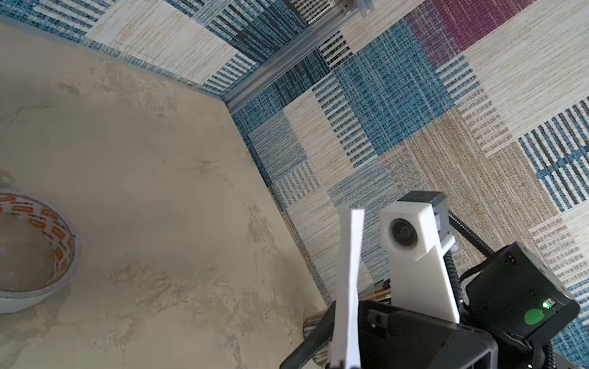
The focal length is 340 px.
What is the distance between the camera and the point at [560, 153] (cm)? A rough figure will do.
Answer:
59 centimeters
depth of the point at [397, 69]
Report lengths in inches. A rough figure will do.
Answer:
28 inches
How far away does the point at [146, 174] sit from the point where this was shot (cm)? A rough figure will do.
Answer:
49 centimeters
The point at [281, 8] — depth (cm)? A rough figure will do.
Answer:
69 centimeters
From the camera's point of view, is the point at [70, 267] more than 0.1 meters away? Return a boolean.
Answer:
true
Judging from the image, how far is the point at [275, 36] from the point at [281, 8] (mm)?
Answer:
72 millimeters
